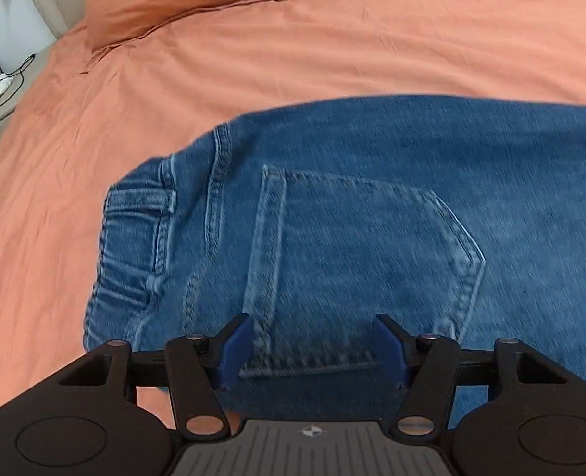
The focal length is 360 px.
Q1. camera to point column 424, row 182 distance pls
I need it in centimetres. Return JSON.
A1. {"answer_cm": 21.8}

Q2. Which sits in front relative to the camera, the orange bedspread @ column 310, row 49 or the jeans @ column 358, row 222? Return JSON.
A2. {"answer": "jeans"}

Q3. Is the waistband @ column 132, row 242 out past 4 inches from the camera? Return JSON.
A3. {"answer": true}

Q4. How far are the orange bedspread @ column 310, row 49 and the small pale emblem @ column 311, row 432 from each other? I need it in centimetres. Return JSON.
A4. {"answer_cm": 37.5}

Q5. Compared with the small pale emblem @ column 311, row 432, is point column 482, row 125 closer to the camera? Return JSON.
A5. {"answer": false}

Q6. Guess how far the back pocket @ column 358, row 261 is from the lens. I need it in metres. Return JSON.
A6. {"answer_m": 0.199}

